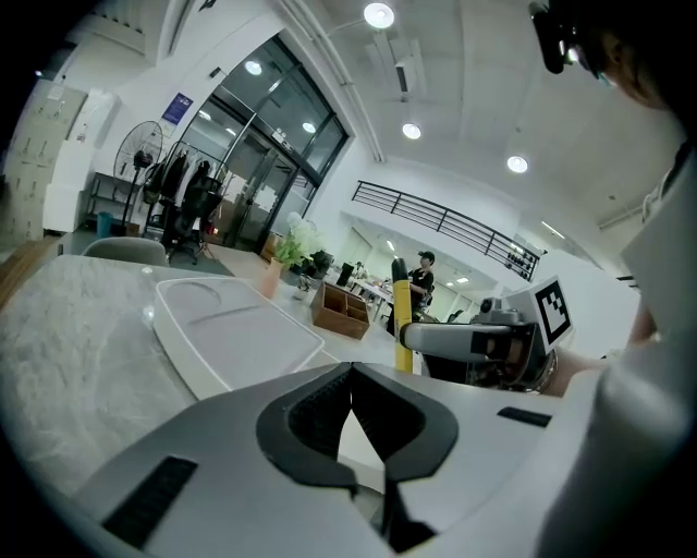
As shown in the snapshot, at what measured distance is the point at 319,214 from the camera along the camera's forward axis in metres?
4.414

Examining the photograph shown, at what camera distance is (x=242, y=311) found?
25.7 cm

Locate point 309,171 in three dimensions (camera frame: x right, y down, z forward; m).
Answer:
(-0.998, -2.831, 3.771)

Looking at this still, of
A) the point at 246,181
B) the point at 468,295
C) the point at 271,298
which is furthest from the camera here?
the point at 468,295

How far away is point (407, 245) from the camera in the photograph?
4.851m

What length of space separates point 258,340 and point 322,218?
480.0cm

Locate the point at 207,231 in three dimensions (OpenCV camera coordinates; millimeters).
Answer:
(-2084, -721, 1946)

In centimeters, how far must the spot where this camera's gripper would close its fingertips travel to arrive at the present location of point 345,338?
46.3

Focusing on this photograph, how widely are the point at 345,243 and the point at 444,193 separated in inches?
142.08

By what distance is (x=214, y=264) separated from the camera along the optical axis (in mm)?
2057

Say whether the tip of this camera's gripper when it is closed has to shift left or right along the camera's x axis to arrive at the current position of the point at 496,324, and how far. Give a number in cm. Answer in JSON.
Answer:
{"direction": "right", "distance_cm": 15.2}

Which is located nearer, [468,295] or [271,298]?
[271,298]

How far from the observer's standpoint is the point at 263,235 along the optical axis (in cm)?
367.6

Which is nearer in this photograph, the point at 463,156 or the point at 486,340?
the point at 486,340

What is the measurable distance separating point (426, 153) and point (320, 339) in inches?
225.01

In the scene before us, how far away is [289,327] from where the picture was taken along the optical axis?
29.2 cm

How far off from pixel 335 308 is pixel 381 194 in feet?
16.884

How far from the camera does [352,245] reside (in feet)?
18.968

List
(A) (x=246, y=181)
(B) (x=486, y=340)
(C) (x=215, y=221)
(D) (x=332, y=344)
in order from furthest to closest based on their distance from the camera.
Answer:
1. (A) (x=246, y=181)
2. (C) (x=215, y=221)
3. (D) (x=332, y=344)
4. (B) (x=486, y=340)

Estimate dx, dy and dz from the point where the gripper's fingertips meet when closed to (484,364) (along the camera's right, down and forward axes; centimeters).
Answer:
(11.9, 2.6, 0.8)

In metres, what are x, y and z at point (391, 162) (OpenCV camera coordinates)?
(1.445, -3.919, 4.714)

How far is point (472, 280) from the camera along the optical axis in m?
4.186

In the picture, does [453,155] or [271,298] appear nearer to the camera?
[271,298]

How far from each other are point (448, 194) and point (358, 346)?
5.253m

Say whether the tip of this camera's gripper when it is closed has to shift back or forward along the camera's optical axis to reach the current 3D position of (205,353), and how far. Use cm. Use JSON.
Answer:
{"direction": "forward", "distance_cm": 3.4}

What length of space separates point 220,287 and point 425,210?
16.821 ft

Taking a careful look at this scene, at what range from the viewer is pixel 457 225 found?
393.2 cm
